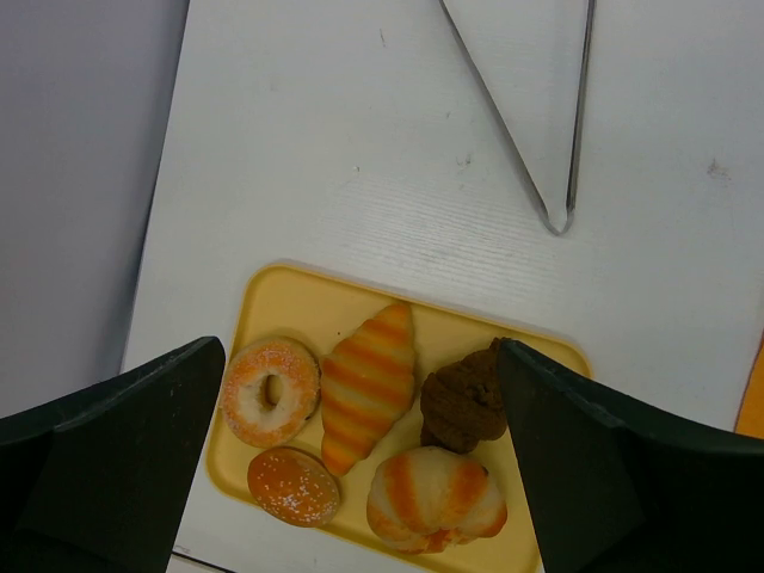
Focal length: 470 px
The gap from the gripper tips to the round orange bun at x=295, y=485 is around 278 millimetres.
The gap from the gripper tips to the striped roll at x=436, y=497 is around 231 millimetres.
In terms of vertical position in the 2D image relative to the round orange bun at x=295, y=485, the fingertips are further up.
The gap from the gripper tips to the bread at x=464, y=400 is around 223 millimetres.
